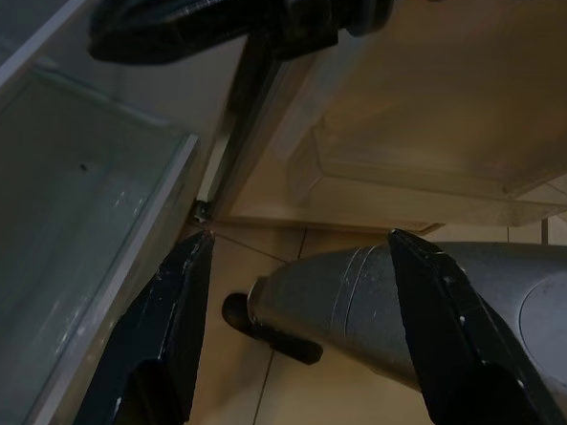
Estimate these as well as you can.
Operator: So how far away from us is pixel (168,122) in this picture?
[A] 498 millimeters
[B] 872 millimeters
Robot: A
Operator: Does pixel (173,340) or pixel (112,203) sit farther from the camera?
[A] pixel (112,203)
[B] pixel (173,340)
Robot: A
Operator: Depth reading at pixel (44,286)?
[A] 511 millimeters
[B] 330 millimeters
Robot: A
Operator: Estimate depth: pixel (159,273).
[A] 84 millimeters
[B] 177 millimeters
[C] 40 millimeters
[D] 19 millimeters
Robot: A
